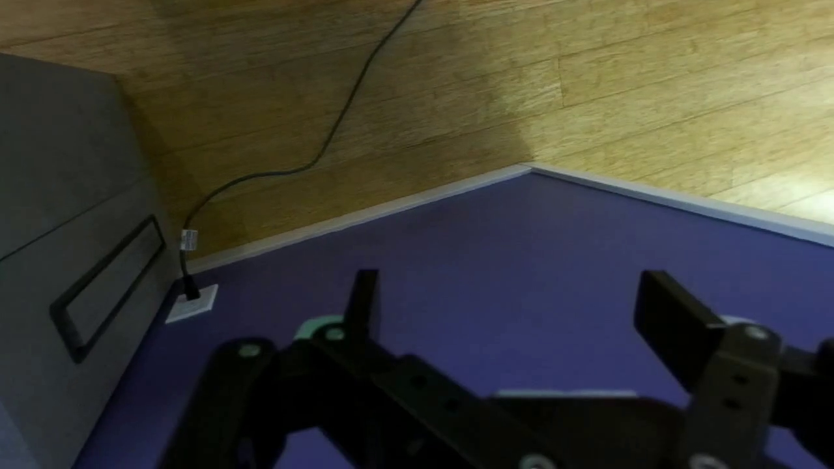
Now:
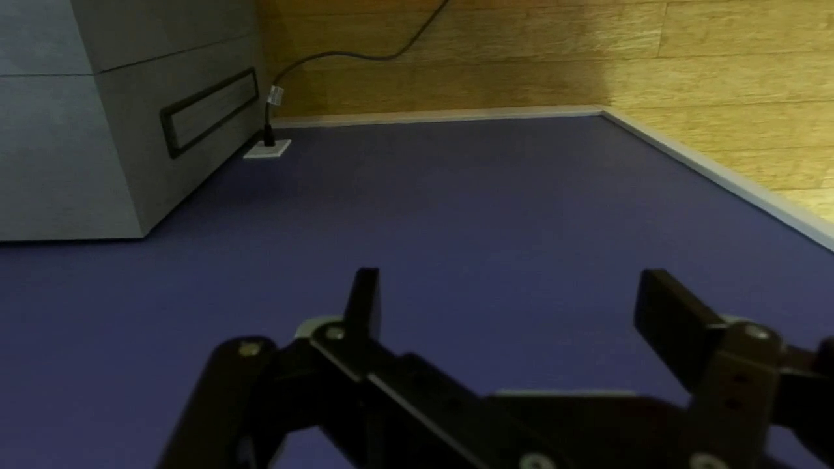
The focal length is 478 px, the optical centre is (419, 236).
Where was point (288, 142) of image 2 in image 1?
[215, 288]
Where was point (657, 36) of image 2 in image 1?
[557, 89]
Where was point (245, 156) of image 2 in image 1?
[167, 321]
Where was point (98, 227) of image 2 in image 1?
out of view
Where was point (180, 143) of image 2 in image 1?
[84, 339]
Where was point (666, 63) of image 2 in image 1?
[572, 111]
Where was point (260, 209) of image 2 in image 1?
hidden
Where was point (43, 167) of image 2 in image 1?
out of view
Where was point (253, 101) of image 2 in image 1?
[161, 252]
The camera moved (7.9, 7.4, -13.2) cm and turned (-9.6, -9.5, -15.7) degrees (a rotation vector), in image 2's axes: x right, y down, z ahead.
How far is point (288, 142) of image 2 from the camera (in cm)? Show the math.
Match in image 1: (215, 288)
Lens distortion: small
Corrected for the turn = (215, 288) rotated by (9.6, 9.5, 15.7) degrees = (306, 164)
Parallax in y = 164 − 142 = 22 px
Pixels from centre = 164 − 236 = -72 px
Depth = (focal length × move down − pixels from centre × move ahead) ÷ parallax = (478 × 7.4 − (-72) × (-13.2)) ÷ 22 = (3537.2 − 950.4) ÷ 22 = 2586.8 ÷ 22 = 117.6 cm
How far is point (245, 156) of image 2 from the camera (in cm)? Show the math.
Match in image 1: (167, 321)
Lens distortion: small
Corrected for the turn = (167, 321) rotated by (9.6, 9.5, 15.7) degrees = (259, 182)
Parallax in y = 182 − 156 = 26 px
Pixels from centre = 182 − 236 = -54 px
Depth = (focal length × move down − pixels from centre × move ahead) ÷ parallax = (478 × 7.4 − (-54) × (-13.2)) ÷ 26 = (3537.2 − 712.8) ÷ 26 = 2824.4 ÷ 26 = 108.6 cm
